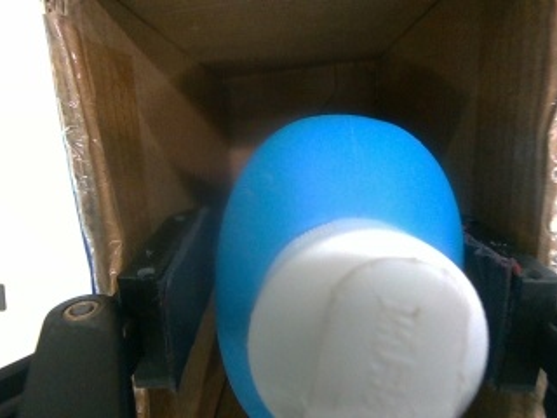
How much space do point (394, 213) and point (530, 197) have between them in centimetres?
3.4

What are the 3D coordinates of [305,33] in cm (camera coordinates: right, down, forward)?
(1.1, -6.9, 14.9)

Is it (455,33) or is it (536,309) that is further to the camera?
(455,33)

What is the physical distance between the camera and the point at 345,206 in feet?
0.240

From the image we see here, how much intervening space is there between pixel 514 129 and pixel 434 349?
59 millimetres

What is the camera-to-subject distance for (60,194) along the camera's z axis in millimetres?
268

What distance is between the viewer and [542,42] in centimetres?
7.6

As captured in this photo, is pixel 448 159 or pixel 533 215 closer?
pixel 533 215

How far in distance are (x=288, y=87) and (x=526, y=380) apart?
198 millimetres

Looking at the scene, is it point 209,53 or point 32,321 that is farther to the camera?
point 32,321

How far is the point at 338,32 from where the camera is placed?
0.152 metres

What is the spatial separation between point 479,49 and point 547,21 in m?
0.026

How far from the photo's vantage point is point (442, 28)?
12.3cm

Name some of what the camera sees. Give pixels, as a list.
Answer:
- bottle [348, 216]

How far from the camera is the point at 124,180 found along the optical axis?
90 mm

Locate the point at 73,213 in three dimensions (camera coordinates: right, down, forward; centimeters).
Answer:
(-14.6, 0.3, 27.0)

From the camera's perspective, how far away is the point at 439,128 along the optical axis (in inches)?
4.68

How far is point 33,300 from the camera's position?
28.8cm
